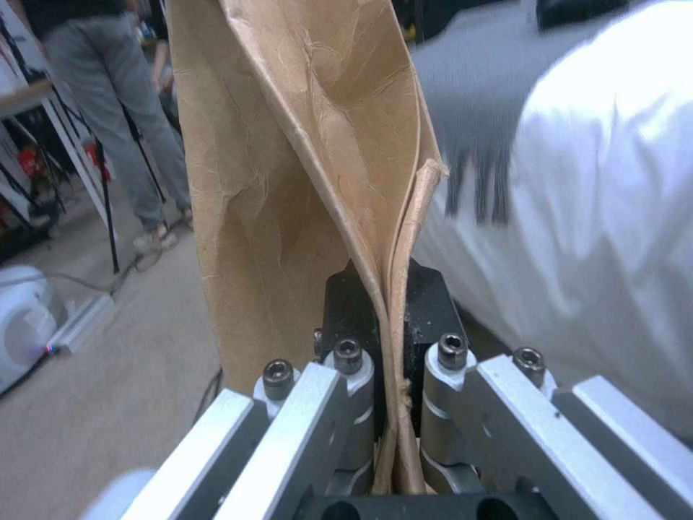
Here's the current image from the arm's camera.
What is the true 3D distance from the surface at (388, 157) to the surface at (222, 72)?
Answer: The distance from the surface at (388, 157) to the surface at (222, 72) is 0.070 m.
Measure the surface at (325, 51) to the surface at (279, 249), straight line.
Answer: A string stretched from the surface at (325, 51) to the surface at (279, 249) would measure 0.066 m.
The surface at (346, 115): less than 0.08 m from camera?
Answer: no
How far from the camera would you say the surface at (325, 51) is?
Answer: Looking through the camera, the surface at (325, 51) is about 0.148 m away.
